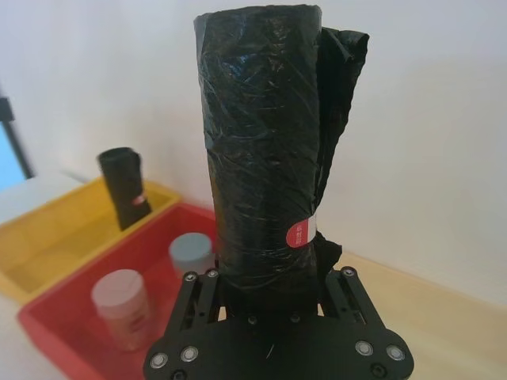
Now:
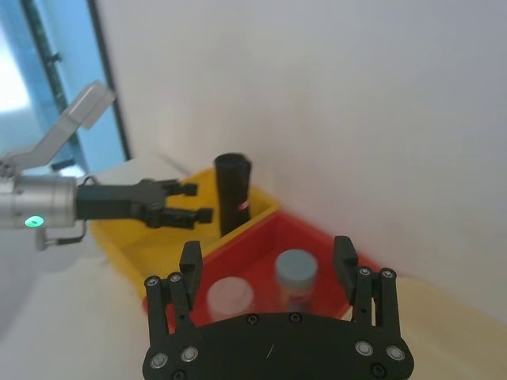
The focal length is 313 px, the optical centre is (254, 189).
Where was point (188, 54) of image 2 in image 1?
[68, 55]
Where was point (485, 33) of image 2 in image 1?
out of view
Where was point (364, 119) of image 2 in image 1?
hidden
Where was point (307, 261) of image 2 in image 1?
[202, 242]
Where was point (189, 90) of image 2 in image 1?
[77, 94]
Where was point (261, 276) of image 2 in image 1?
[168, 270]
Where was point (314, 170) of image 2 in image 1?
[204, 155]
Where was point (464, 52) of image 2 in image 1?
hidden
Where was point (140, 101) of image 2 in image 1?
[31, 115]
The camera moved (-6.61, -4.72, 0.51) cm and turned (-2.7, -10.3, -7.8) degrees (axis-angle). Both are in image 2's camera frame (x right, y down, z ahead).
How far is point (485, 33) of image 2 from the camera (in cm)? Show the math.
Same point in image 1: out of view, so can't triangulate
Depth by eye: about 24.9 cm
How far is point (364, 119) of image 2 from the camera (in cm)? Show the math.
Same point in image 1: hidden, so can't triangulate
Depth by eye: about 35.4 cm
